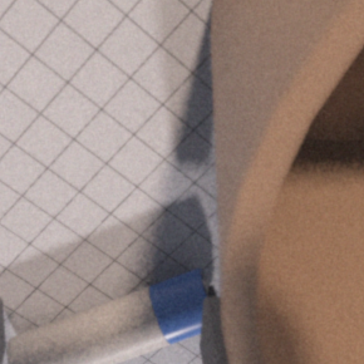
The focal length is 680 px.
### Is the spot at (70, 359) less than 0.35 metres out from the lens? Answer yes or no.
yes

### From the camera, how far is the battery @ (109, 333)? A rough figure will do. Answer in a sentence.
The estimated depth of the battery @ (109, 333) from the camera is 0.15 metres.

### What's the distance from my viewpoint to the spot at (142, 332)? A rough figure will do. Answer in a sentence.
The camera depth at the spot at (142, 332) is 0.15 metres.

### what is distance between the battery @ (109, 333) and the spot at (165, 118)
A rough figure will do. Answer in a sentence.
In the real scene, the battery @ (109, 333) and the spot at (165, 118) are separated by 0.05 metres, point to point.

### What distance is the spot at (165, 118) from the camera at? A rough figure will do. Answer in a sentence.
Relative to the camera, the spot at (165, 118) sits at a depth of 0.14 metres.

